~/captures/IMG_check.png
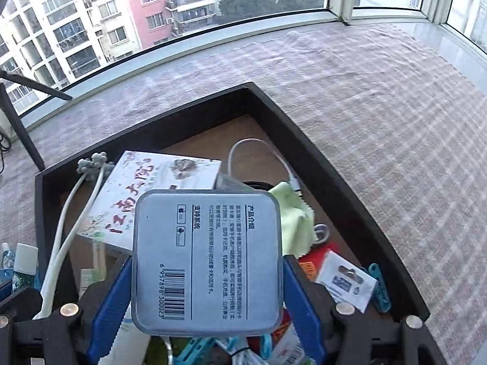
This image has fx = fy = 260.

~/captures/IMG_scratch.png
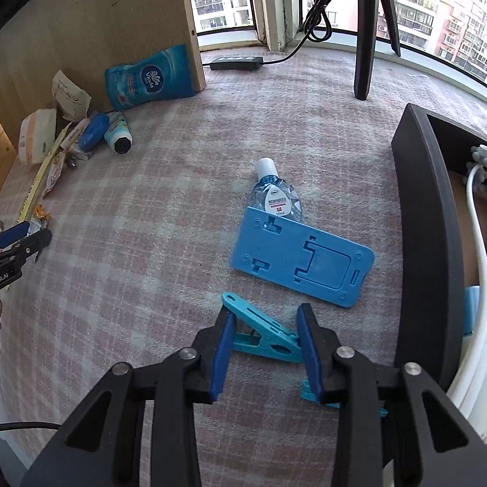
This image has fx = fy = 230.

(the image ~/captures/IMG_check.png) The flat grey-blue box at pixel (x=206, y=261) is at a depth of 109 mm.
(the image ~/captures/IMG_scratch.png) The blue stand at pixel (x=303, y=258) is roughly 36 mm across.
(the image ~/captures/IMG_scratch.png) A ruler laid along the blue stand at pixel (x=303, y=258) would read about 75 mm.
